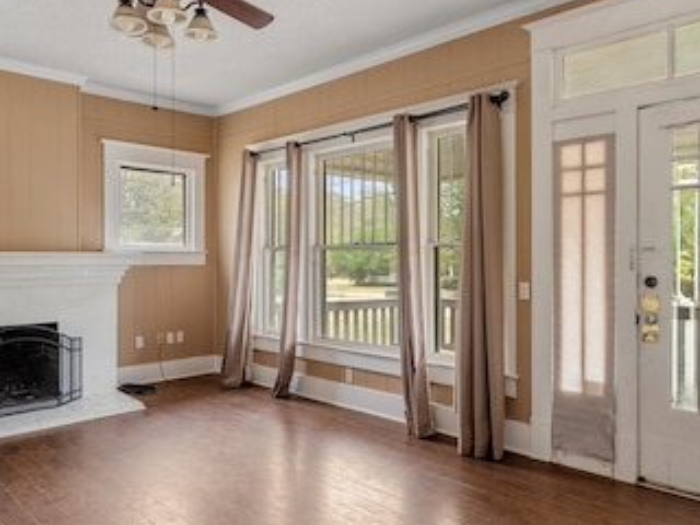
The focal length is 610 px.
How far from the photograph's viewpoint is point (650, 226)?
353cm

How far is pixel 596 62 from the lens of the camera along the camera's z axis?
3.80 metres

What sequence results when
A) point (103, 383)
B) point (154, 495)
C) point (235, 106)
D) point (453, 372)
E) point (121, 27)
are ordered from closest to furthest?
point (121, 27)
point (154, 495)
point (453, 372)
point (103, 383)
point (235, 106)

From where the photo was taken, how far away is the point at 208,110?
659cm

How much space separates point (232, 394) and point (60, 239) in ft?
6.91

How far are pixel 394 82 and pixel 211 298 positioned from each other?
3.16 metres

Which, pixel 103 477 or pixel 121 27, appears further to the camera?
pixel 103 477

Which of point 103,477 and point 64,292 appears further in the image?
point 64,292

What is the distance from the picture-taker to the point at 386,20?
4.33 m

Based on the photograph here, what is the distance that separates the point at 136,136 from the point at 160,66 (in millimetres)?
1039

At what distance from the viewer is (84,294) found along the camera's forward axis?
5222mm

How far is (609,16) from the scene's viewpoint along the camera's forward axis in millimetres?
3685

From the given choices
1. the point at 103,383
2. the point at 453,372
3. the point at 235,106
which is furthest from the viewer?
the point at 235,106

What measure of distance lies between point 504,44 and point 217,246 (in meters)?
3.73

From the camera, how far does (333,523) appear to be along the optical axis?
3001mm

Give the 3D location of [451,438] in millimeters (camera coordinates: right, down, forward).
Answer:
(723, 1285, 4464)

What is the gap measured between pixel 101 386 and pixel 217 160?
2.74 meters

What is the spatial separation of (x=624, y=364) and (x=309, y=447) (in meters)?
2.07

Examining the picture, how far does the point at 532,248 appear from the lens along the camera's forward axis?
4054mm

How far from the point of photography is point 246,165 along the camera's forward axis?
608 cm

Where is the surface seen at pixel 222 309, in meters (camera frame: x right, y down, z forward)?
(-1.44, 0.52, 6.62)

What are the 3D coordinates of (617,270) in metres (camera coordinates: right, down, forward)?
(1.55, 0.05, 3.64)

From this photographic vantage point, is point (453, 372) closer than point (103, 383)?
Yes
